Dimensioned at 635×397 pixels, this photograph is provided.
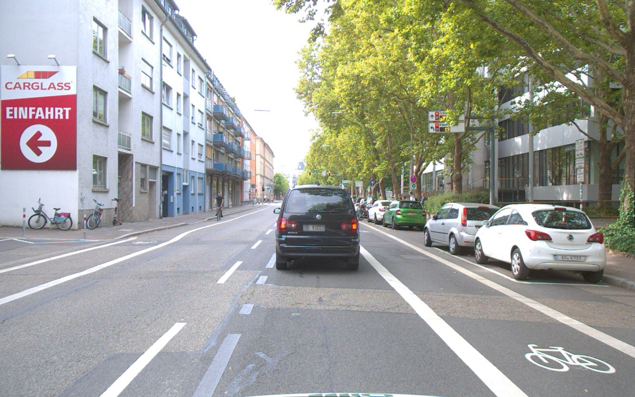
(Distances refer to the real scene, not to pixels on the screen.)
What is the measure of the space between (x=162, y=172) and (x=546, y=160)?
40.4 meters

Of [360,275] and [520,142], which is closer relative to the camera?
[360,275]

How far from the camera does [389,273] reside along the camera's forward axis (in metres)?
10.8

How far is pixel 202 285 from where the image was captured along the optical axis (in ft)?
29.5

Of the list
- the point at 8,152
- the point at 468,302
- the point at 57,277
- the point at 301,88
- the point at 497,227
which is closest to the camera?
the point at 468,302

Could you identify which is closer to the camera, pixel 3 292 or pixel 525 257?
pixel 3 292

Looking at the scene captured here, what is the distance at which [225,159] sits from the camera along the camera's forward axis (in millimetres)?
61248

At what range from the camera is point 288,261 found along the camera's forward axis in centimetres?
1092

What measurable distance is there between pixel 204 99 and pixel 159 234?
93.8 ft

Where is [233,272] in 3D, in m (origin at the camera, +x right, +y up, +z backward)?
(-1.76, -1.46, -10.63)

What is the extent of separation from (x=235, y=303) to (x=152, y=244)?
10.3 metres

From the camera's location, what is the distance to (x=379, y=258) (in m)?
13.4

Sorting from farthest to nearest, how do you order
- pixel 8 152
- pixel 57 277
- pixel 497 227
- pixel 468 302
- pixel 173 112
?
1. pixel 173 112
2. pixel 8 152
3. pixel 497 227
4. pixel 57 277
5. pixel 468 302

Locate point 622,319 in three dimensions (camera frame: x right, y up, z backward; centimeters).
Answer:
(405, -160, -722)

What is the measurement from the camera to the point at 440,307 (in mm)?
7484

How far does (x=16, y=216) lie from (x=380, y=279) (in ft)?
58.2

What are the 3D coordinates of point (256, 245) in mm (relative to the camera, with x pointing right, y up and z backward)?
(-1998, -1450, -16009)

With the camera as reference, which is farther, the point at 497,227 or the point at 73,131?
the point at 73,131

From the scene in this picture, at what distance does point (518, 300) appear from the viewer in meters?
8.23

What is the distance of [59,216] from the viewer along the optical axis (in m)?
21.4

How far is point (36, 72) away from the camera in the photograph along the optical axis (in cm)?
2157

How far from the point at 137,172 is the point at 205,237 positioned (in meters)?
11.4

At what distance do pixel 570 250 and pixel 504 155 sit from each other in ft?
159
